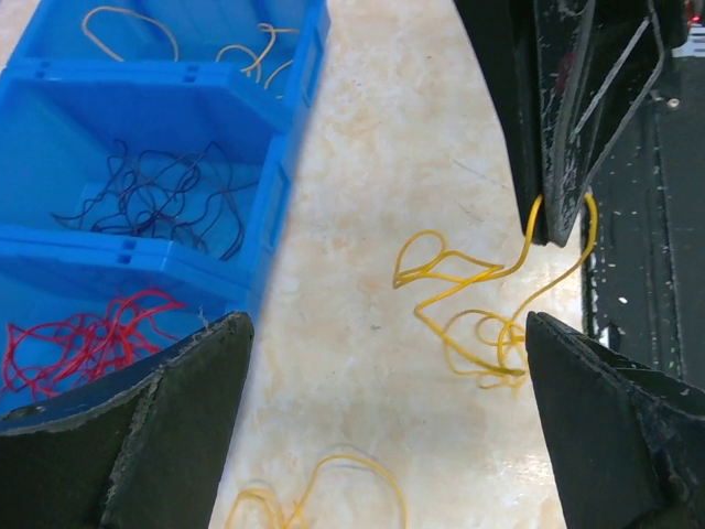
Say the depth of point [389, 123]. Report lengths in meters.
It's roughly 0.468 meters from the lens.

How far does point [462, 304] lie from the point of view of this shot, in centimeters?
I'd say 39.0 centimeters.

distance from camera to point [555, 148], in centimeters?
I'd estimate 14.6 centimeters.

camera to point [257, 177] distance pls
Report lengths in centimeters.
Maybe 46.4 centimeters.

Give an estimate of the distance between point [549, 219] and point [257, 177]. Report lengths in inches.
approx 13.8 inches

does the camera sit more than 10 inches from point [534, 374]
no

